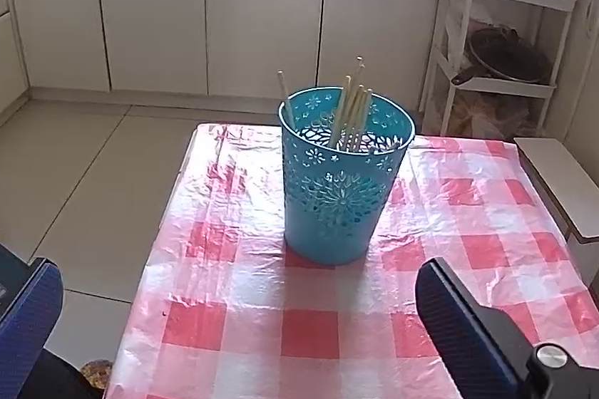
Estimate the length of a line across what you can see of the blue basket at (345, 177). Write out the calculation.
True size: about 10.8 cm
Edge pixels: (284, 176), (394, 176)
Size in the image = 394 - 284 = 110 px
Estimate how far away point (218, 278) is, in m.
0.45
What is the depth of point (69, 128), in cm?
150.7
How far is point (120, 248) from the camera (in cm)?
105.0
